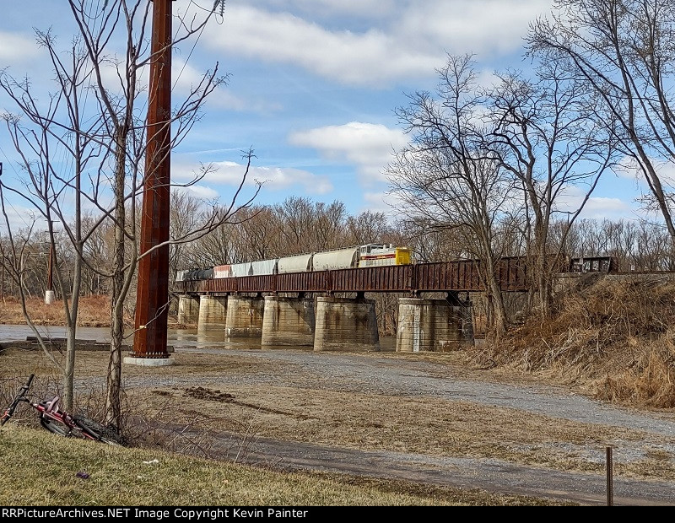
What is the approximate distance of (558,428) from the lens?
13.8m

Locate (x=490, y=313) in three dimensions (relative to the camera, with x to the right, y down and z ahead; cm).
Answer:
(767, 260, 3547)

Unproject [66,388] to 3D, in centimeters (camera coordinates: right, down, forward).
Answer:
(-341, 160, 890)

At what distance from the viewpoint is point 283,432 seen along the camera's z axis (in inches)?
481

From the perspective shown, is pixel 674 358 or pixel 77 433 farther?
pixel 674 358

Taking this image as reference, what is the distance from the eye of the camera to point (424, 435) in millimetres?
12273

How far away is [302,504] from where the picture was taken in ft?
19.4

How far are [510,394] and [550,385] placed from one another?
3.39 m

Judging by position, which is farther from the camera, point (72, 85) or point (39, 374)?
point (39, 374)

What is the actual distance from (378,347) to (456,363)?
19.9 meters

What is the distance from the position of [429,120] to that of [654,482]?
2517cm

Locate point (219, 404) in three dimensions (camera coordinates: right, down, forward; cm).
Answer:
(-249, 303, 1499)

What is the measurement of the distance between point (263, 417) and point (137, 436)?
4.69 metres

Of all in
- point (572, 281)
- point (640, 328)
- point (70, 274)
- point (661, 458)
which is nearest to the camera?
point (661, 458)

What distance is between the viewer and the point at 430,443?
1159cm

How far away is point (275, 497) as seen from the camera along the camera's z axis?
237 inches

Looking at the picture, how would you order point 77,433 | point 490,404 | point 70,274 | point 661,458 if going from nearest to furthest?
point 77,433, point 661,458, point 70,274, point 490,404

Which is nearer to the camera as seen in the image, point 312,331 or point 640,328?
point 640,328

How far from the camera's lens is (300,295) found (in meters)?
65.7

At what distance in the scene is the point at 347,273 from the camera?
5319 centimetres

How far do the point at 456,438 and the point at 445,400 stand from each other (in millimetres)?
5594

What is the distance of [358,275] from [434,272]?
32.7ft

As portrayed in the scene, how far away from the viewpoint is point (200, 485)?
6168 mm
